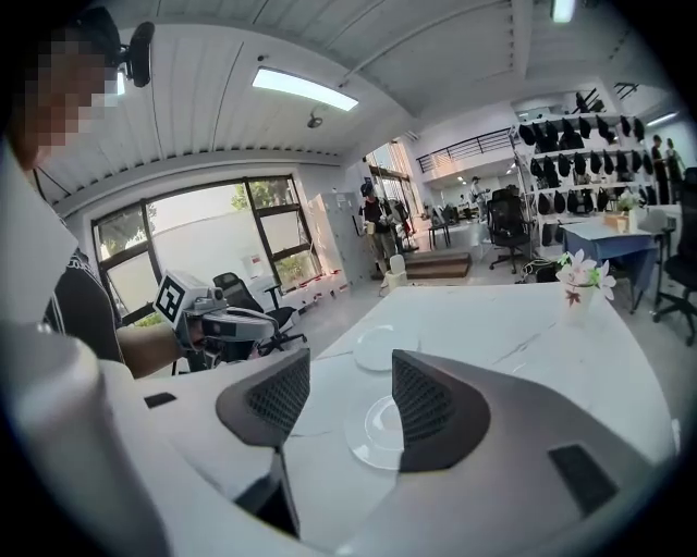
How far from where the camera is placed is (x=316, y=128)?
2200 millimetres

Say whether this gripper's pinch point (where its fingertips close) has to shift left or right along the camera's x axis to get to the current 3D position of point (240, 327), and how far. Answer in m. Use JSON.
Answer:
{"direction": "left", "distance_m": 0.147}

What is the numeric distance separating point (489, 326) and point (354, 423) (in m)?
0.347

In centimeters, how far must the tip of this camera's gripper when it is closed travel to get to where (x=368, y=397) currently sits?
23.5

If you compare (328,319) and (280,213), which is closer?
(328,319)

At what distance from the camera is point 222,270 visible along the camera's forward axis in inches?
86.61

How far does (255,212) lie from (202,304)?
298.9cm

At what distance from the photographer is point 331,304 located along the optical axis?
282.7 cm

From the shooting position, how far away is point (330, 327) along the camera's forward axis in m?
2.084

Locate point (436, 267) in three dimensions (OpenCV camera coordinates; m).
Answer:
(1.414, -0.099, 2.613)

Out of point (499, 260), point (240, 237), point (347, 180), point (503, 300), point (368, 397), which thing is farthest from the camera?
point (347, 180)

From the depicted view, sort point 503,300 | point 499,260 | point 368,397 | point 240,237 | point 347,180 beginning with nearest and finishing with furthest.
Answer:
point 368,397
point 503,300
point 499,260
point 240,237
point 347,180

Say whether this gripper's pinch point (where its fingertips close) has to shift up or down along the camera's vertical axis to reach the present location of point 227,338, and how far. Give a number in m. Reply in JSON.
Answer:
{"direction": "down", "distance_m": 0.039}

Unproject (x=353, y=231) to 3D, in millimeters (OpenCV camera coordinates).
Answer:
(16, -837, 3230)

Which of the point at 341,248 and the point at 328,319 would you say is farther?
the point at 341,248

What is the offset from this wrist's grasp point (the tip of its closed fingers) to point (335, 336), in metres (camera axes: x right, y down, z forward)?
(-0.189, 0.699, 1.750)

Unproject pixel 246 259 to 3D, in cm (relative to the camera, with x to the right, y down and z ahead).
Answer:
(-145.2, -18.5, 202.7)

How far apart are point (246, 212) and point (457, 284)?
11.591ft

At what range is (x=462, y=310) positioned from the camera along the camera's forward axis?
40.1cm

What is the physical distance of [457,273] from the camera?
221.5 centimetres

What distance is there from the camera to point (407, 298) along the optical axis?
57.6cm

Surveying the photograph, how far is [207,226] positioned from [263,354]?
6.959ft

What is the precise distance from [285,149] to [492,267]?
4039 mm

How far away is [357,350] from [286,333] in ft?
7.182

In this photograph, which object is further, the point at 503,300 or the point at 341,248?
the point at 341,248

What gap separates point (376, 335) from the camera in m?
0.433

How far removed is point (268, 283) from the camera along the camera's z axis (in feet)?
7.058
